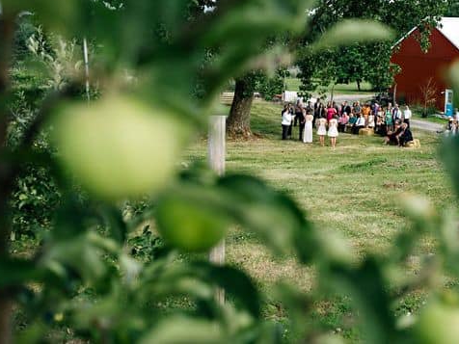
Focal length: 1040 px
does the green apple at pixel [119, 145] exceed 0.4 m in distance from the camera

yes

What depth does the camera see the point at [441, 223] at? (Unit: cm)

60.0 cm

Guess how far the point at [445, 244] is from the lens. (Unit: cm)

59.8 cm

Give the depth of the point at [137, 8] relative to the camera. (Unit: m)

0.593 m

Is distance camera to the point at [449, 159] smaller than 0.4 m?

no

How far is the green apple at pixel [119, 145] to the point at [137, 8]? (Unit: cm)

8.0 cm

